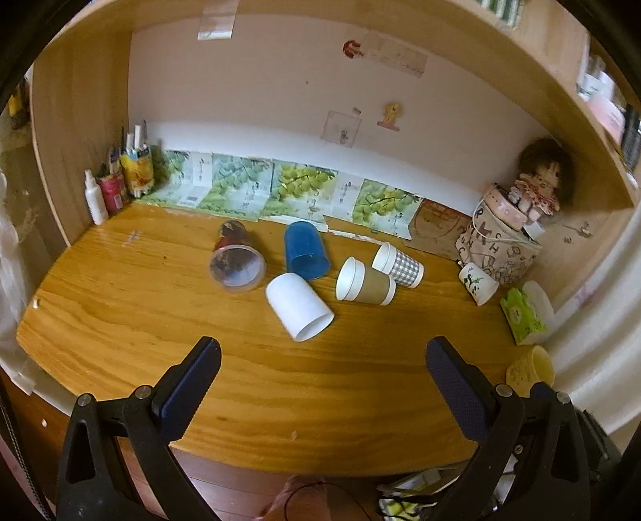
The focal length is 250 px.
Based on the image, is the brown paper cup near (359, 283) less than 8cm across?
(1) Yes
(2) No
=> (1) Yes
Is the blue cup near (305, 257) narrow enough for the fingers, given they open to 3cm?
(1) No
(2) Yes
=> (1) No
